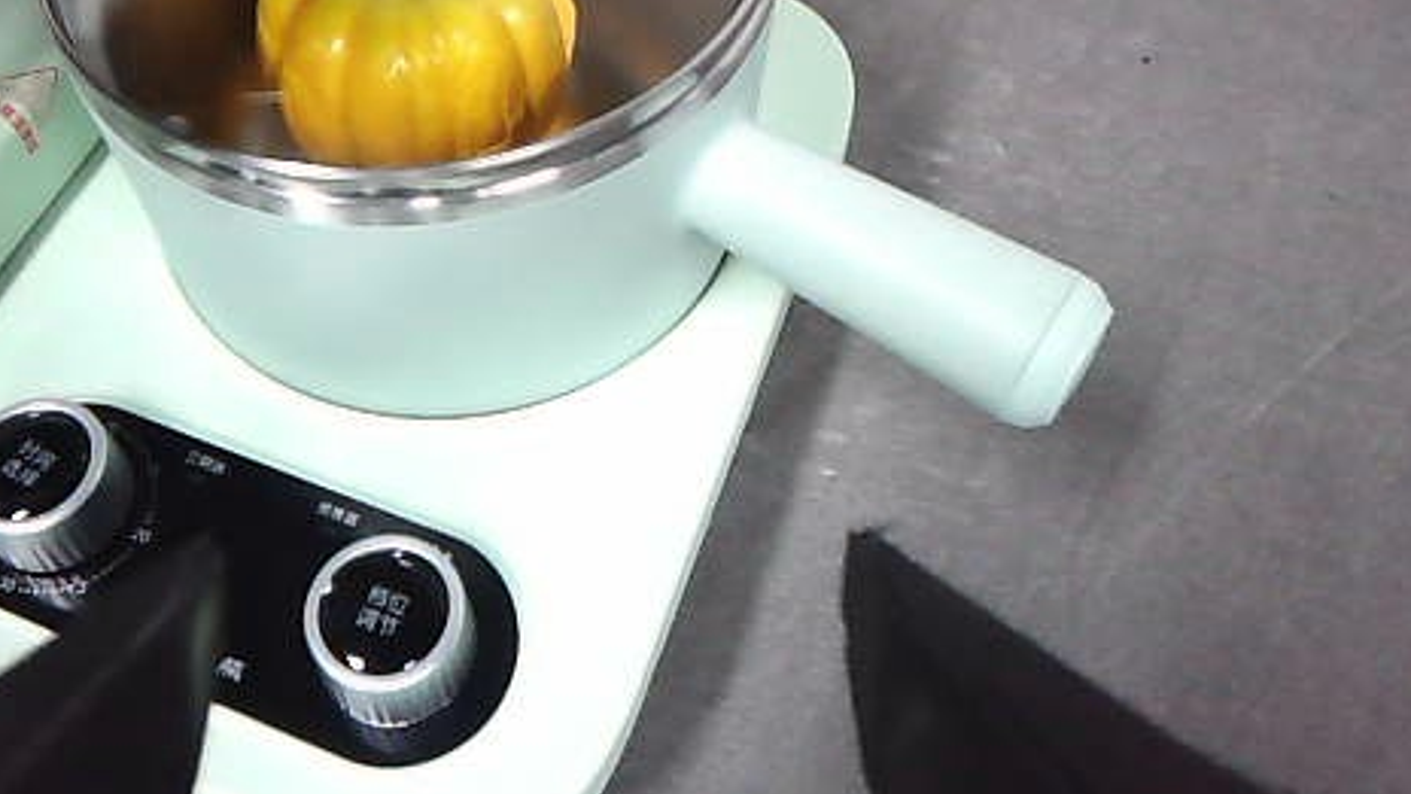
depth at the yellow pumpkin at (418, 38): 325 mm.
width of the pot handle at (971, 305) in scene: 28 mm.
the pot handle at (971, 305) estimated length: 83 mm.
